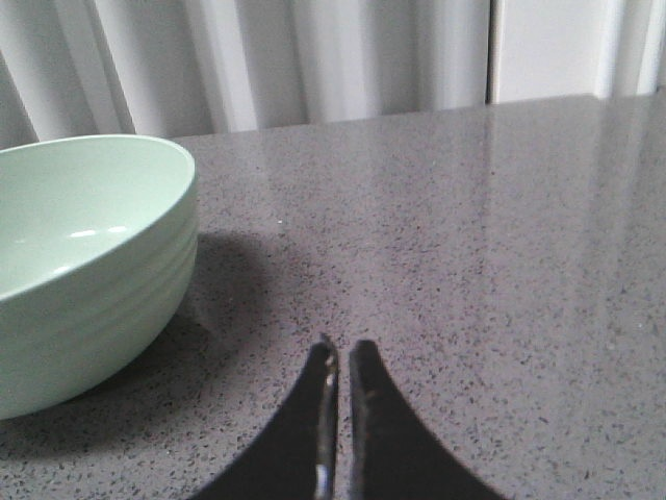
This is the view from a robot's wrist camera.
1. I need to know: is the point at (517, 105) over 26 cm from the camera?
Yes
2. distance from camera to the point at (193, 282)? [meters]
0.351 m
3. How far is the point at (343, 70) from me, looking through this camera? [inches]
24.3 in
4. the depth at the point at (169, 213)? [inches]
9.0 in
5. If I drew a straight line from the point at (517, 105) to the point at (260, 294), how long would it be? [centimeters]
42.4 cm
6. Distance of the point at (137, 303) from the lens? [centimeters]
22.6 cm
